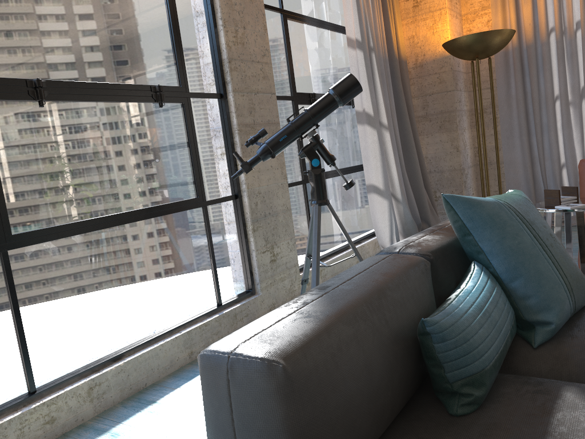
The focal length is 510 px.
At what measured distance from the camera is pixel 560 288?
1.53 metres

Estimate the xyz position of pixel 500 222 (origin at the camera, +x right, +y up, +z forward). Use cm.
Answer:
(65, -1, 159)

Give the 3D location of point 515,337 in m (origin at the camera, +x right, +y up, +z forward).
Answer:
(0.67, -0.36, 1.53)

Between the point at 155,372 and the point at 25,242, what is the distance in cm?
91

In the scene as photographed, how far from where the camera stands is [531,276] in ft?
5.01

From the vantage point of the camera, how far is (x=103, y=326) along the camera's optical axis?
93.4 inches

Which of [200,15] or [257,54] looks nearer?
[200,15]

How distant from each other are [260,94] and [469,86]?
123 inches

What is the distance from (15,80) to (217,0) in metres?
1.39

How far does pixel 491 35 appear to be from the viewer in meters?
4.22

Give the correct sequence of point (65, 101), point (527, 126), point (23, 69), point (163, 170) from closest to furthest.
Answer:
point (23, 69)
point (65, 101)
point (163, 170)
point (527, 126)

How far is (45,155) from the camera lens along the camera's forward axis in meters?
2.17

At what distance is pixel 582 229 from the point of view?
2319mm

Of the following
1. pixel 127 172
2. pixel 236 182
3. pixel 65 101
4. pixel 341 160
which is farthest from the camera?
pixel 341 160

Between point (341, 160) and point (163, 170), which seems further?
point (341, 160)

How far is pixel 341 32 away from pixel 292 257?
2119 mm

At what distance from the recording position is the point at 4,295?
2.01m

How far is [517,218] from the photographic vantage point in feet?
5.34

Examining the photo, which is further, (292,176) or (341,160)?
(341,160)

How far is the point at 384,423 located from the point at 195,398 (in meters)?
1.38

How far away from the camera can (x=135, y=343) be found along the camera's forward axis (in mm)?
2517

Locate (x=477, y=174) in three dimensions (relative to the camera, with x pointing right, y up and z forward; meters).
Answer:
(2.05, 0.50, 5.62)

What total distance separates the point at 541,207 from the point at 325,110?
1.17m
